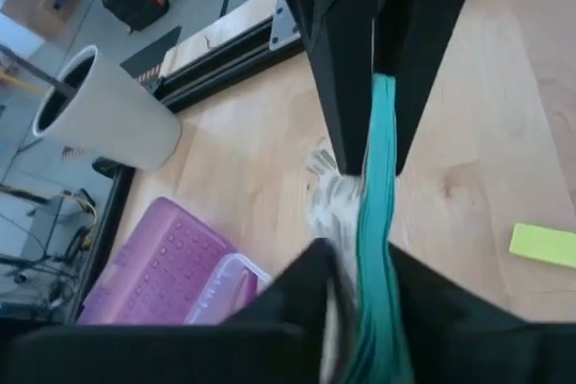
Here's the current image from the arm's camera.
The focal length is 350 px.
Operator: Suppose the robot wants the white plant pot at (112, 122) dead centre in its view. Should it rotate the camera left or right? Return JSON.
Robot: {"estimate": "left"}
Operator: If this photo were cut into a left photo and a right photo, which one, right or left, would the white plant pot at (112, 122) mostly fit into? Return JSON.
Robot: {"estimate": "left"}
